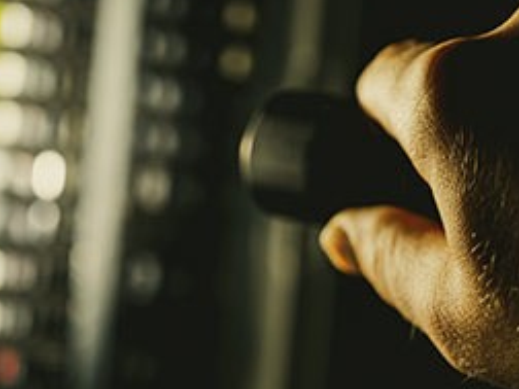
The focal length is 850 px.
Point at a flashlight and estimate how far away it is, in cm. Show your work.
Location: (324, 159)
Endpoints: (241, 138), (429, 190)
Size in pixels = √((429 - 241)² + (190 - 138)²) = 195 px
Physical size ≈ 5.5 cm
Depth = focal length · physical size / size in pixels = 850 · 5.5 / 195 = 24.0 cm
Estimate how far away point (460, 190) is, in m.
0.20
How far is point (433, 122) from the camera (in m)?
0.20
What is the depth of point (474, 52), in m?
0.20
